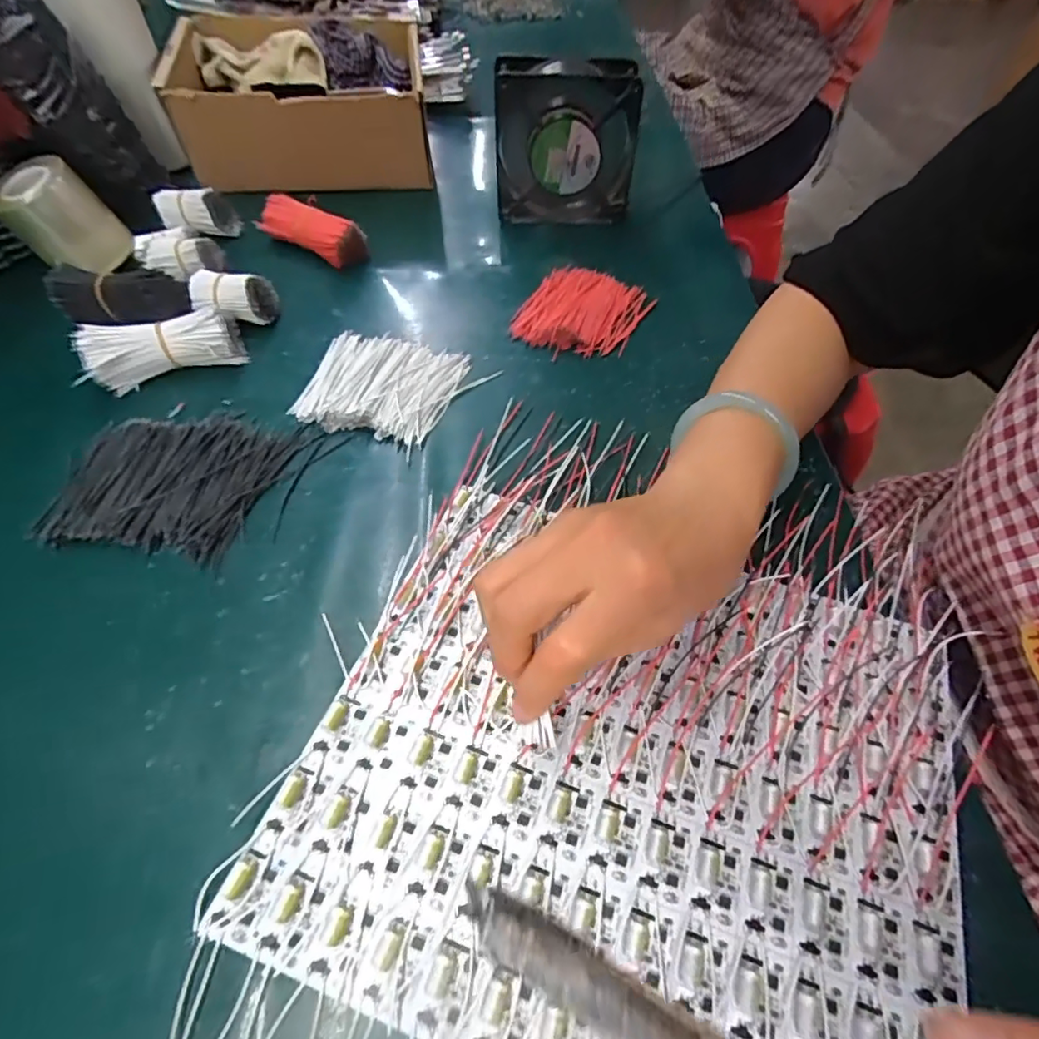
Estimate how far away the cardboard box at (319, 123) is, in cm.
54.4
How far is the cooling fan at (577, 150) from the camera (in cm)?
50.1
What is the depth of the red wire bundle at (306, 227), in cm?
48.1
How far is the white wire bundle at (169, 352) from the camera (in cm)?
39.0
